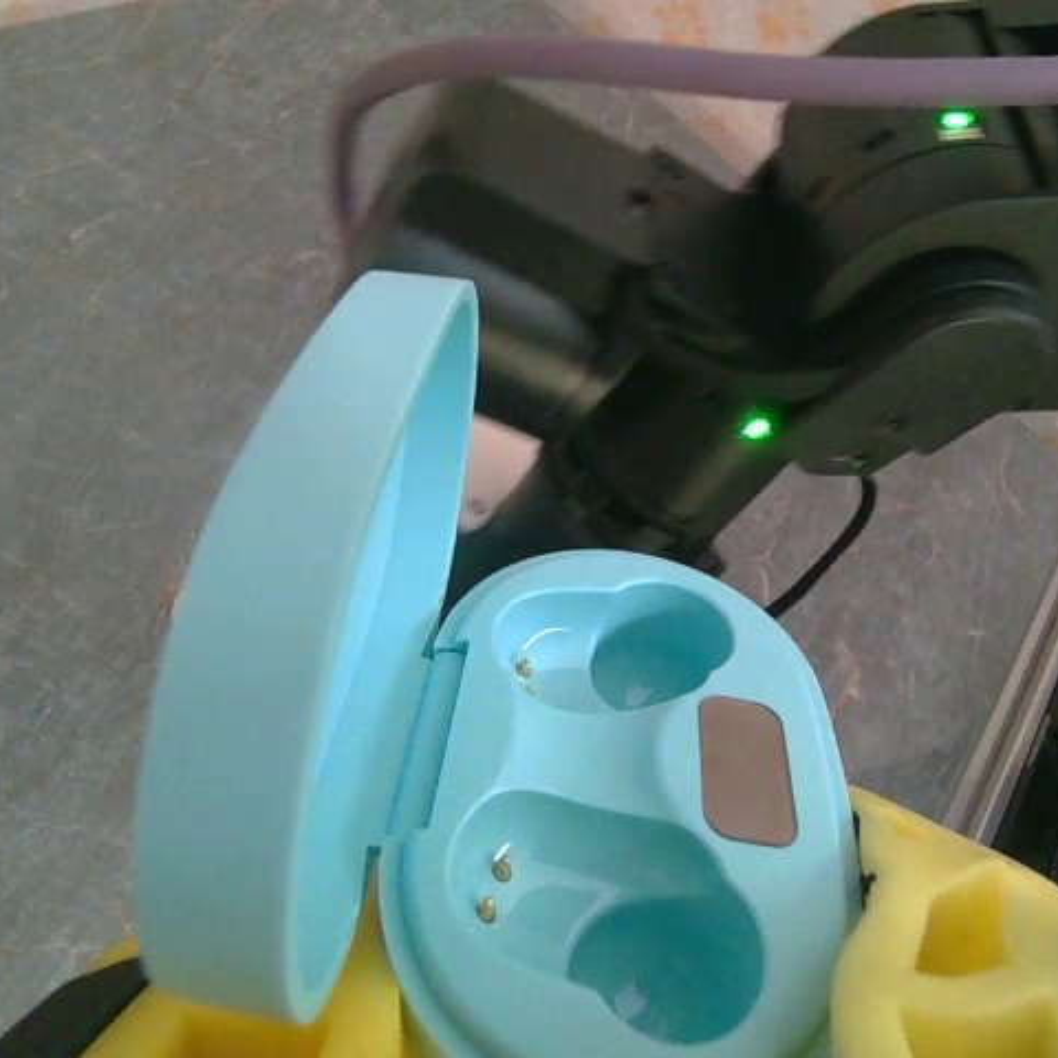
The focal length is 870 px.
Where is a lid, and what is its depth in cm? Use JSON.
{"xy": [294, 666], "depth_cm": 4.9}
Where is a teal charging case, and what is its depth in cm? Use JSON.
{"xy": [587, 776], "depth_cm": 7.5}
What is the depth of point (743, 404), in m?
0.20
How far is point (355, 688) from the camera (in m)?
0.08
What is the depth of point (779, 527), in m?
0.54
